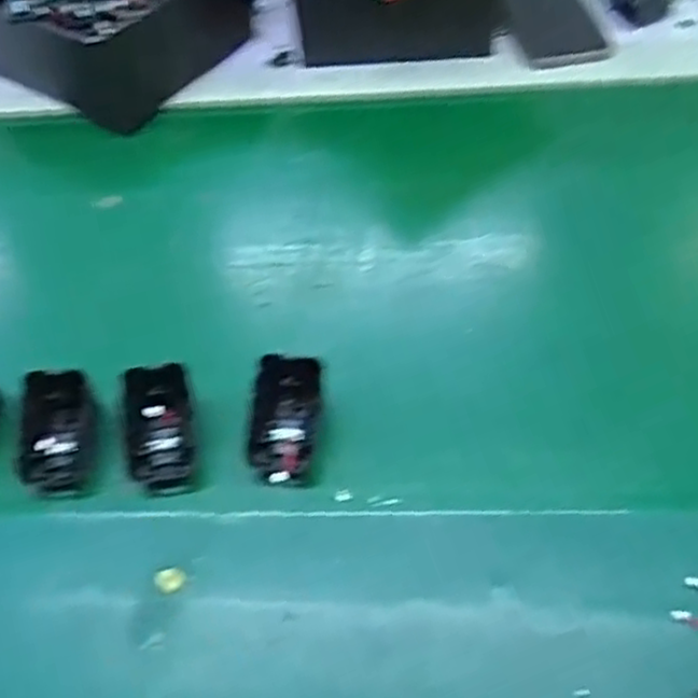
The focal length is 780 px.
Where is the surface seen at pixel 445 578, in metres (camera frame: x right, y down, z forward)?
(0.052, 0.124, 0.423)

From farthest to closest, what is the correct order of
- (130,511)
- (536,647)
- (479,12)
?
(479,12) → (130,511) → (536,647)

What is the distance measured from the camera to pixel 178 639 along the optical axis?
417 millimetres

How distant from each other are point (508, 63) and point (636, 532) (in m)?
0.463

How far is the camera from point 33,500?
48.2cm

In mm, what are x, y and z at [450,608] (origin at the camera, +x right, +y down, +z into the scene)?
(54, 137, 415)

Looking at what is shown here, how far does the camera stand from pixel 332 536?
0.438 meters

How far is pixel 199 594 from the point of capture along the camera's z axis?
42.5cm

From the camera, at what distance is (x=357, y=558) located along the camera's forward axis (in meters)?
0.431

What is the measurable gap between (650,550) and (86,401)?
0.342 meters

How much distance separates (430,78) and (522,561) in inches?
19.03

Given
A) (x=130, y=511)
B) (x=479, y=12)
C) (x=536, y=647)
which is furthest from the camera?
(x=479, y=12)

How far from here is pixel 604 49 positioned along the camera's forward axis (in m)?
0.694

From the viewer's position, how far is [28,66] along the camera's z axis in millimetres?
728

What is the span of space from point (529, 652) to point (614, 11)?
0.593m

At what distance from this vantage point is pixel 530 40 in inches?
28.40

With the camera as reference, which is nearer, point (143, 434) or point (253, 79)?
point (143, 434)

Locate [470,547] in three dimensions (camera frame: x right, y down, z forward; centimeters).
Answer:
(6.6, 10.9, 42.9)

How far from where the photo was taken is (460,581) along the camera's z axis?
422mm

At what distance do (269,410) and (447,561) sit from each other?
0.136 metres

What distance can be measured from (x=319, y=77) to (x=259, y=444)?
0.406 metres

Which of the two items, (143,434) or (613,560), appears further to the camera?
(143,434)
